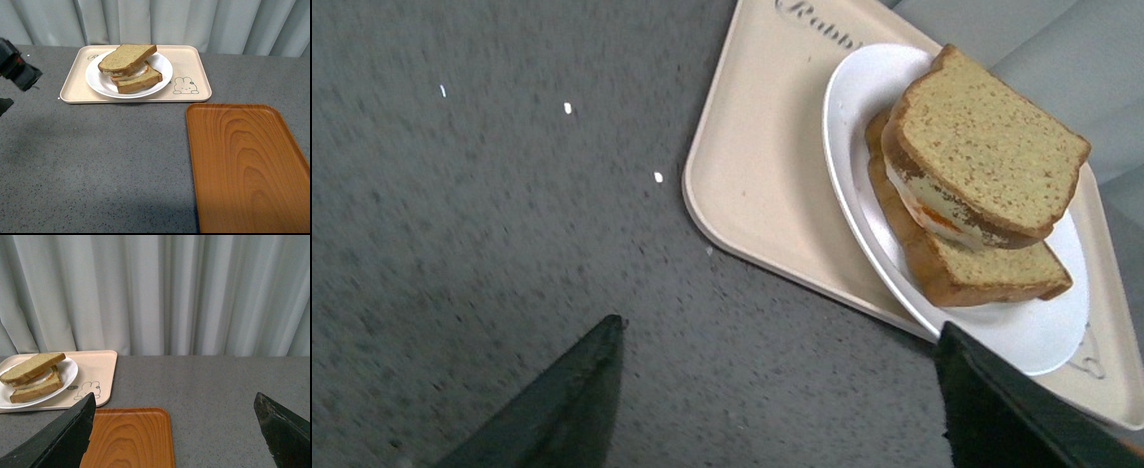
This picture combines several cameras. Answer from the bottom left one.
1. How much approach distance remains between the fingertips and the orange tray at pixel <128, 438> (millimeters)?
178mm.
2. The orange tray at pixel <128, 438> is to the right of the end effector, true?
No.
